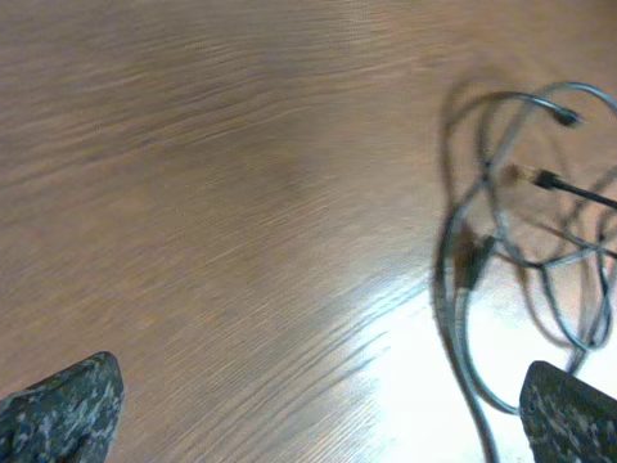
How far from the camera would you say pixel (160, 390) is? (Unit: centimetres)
Approx. 20.1 centimetres.
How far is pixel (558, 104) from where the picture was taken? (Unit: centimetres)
Approx. 42.4 centimetres.
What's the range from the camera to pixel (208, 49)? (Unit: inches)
Approx. 9.6 inches.
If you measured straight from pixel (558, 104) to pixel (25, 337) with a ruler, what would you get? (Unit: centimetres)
Approx. 48.8 centimetres.
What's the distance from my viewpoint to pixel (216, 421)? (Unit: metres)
Approx. 0.211 metres.
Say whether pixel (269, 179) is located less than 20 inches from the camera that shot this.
Yes.
